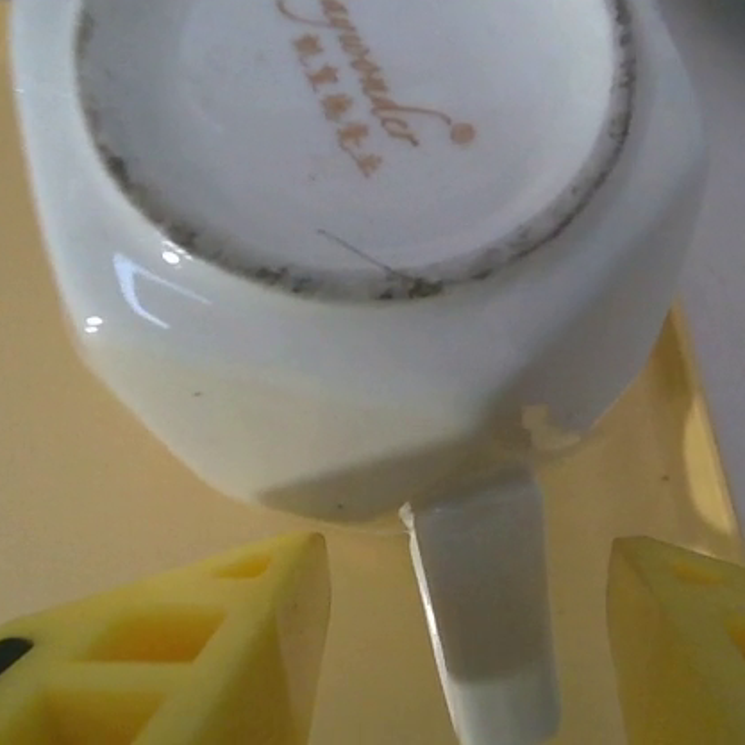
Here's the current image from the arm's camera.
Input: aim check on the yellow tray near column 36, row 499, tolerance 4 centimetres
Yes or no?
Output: No.
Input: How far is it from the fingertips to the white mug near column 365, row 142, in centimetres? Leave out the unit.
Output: 6.1
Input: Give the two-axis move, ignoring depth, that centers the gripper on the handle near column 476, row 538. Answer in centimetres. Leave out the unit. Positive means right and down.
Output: (+0.0, -2.2)
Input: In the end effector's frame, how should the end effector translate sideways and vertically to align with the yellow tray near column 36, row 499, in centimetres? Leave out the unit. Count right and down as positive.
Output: (-9.1, +2.9)
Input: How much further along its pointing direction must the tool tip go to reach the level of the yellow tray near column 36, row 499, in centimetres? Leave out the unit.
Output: 4.5
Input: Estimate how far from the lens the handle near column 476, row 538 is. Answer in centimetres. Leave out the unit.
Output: 6.9
